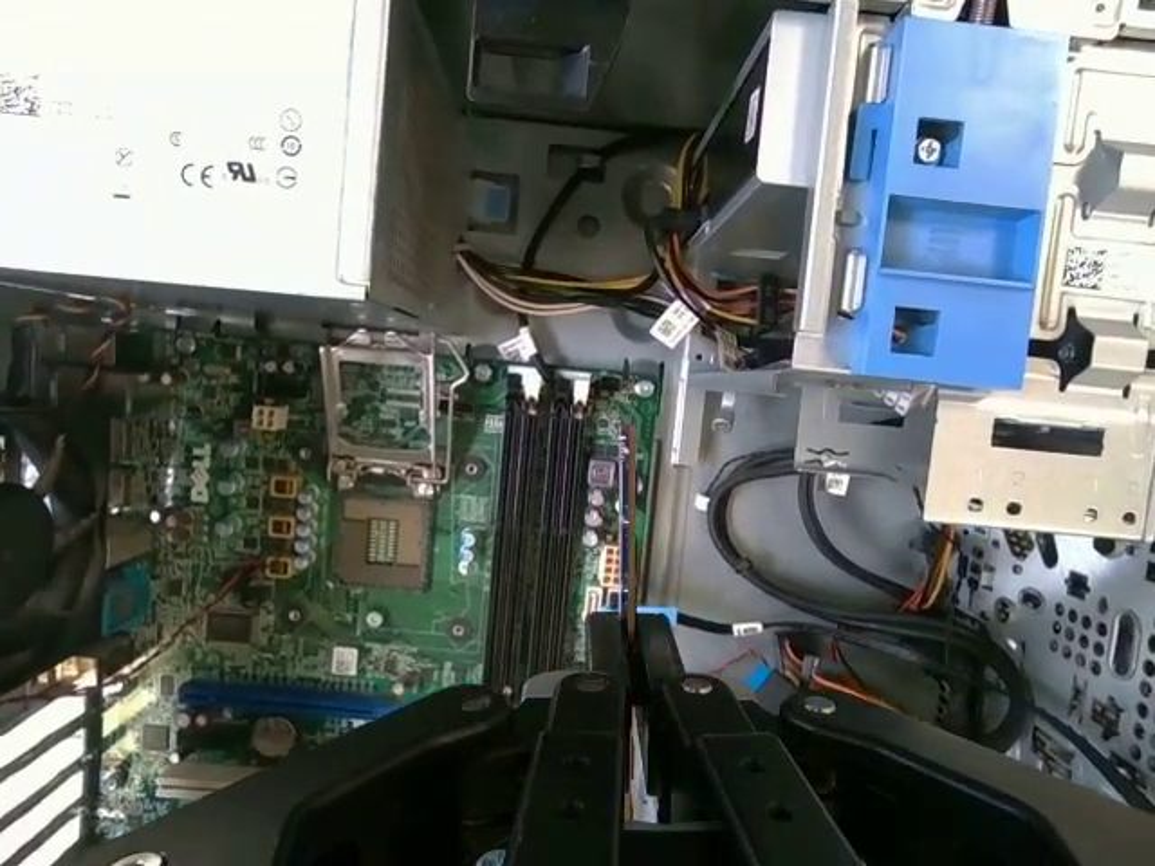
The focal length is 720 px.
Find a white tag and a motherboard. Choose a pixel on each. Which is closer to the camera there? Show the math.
White tag: at (672, 329), depth ≈ 29.6 cm
Motherboard: at (318, 587), depth ≈ 32.6 cm
Depths: 29.6 < 32.6
Answer: white tag
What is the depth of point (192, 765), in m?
0.326
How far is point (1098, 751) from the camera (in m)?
0.243
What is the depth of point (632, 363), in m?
0.329
